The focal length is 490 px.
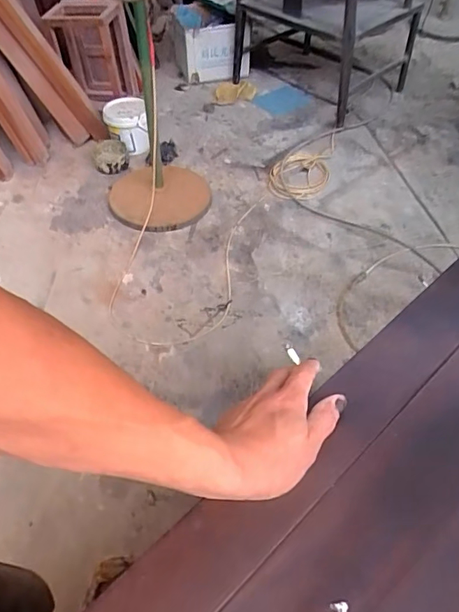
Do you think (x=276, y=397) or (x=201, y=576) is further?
(x=276, y=397)

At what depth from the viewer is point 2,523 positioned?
1151mm

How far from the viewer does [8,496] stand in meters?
1.208

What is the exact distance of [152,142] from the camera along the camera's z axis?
1.993 m

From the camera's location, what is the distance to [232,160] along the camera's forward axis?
2.088 metres

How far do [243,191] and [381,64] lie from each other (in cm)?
81.7

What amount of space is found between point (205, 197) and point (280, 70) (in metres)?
0.892

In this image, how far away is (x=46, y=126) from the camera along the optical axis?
2.325m

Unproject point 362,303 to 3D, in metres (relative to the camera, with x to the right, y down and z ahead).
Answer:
(0.425, -0.008, 1.568)

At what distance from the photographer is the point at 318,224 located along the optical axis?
177.5cm

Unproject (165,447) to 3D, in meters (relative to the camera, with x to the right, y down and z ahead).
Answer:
(-0.039, 0.086, 0.298)

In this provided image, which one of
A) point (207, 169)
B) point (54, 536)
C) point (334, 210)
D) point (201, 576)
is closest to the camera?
point (201, 576)

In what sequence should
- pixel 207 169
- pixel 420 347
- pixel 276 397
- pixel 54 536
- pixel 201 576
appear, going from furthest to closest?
pixel 207 169, pixel 54 536, pixel 420 347, pixel 276 397, pixel 201 576

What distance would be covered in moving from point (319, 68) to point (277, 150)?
0.457 metres

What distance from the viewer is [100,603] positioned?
33.0 cm

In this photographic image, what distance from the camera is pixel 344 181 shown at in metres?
1.892

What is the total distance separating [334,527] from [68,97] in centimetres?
227.0

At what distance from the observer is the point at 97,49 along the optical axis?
2318 mm

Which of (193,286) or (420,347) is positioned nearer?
(420,347)

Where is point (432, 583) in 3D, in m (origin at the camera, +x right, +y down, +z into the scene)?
(0.142, 0.194, 0.343)

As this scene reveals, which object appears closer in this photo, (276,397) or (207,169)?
(276,397)

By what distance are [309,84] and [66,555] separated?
2.062 meters

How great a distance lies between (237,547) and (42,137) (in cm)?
227.8
